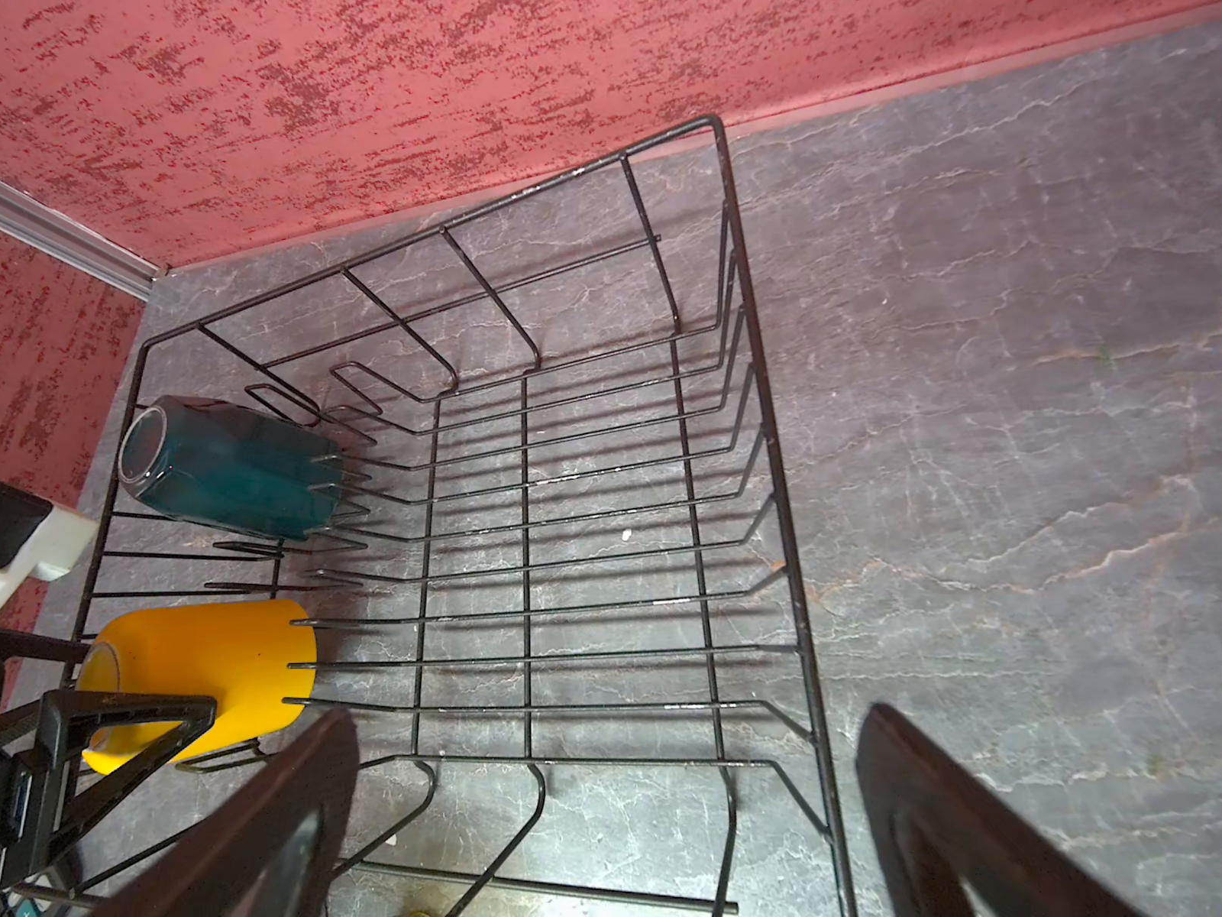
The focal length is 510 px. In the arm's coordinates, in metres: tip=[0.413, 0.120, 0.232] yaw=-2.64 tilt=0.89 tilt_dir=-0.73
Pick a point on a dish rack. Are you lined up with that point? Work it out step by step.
Dish rack: at (544, 584)
Going straight down, the gripper lands at: (753, 686)
Offset right in the picture ≈ -0.129 m
Offset up in the picture ≈ 0.055 m
Picture right, in the arm's axes = (cos(yaw), sin(yaw)) = (cos(-2.64), sin(-2.64)) = (-0.877, -0.481)
Picture up, in the arm's axes = (-sin(yaw), cos(yaw)) = (0.481, -0.877)
Move = offset right × picture right + offset up × picture up = -0.129 × (-0.877, -0.481) + 0.055 × (0.481, -0.877) = (0.140, 0.014) m
Goal = tip + move = (0.413, 0.120) + (0.140, 0.014) = (0.553, 0.134) m
Distance to move = √(0.140² + 0.014²) = 0.141 m
Lined up (within 0.02 m)? 0.141 ≥ 0.02, so no
